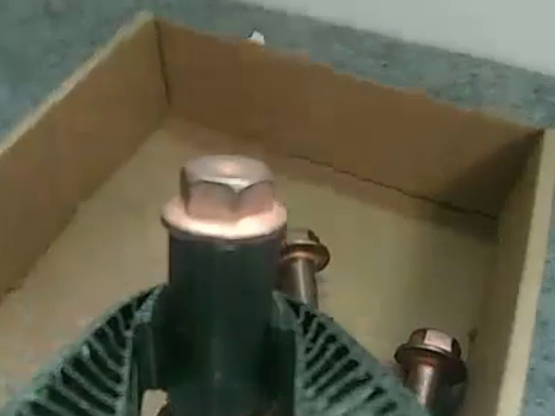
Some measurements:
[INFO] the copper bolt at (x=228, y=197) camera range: 10.4 cm
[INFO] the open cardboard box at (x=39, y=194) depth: 20.9 cm
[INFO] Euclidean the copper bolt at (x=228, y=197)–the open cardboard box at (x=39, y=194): 12.6 cm
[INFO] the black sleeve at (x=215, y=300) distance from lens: 10.8 cm
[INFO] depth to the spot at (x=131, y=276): 22.1 cm
